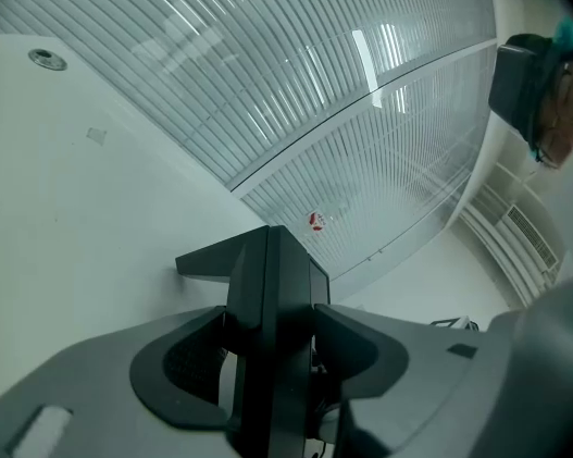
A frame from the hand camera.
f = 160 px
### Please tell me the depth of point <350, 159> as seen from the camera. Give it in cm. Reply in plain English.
The distance between the lens and point <350, 159> is 52.1 cm.

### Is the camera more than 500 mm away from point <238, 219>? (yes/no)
No.

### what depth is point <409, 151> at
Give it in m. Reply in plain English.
Point <409, 151> sits 0.595 m from the camera.

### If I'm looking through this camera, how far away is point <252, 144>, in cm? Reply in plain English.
Looking through the camera, point <252, 144> is about 37.3 cm away.

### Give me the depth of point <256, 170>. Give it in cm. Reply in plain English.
From the lens, point <256, 170> is about 38.6 cm away.

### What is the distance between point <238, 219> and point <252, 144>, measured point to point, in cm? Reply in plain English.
The Euclidean distance from point <238, 219> to point <252, 144> measures 19.2 cm.

